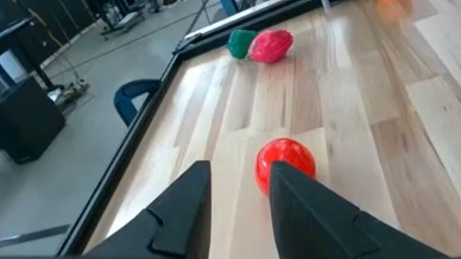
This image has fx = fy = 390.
tool tip to the round red toy tomato @ (284,150) (inches) ... 8.8
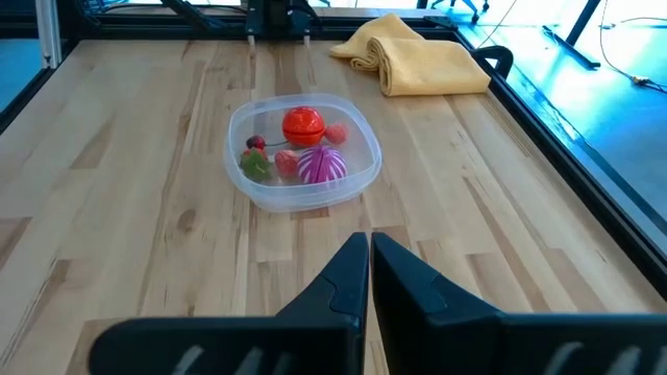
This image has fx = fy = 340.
tool tip to the pink dragon fruit @ (320,167) (inches) ... 10.8
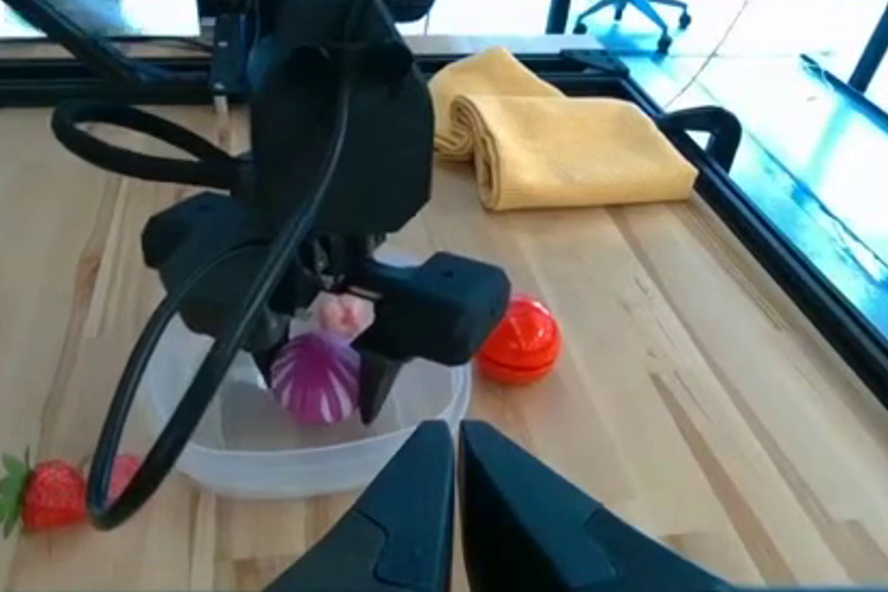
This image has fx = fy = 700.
tool tip to the strawberry @ (35,498) (inches) ... 11.6
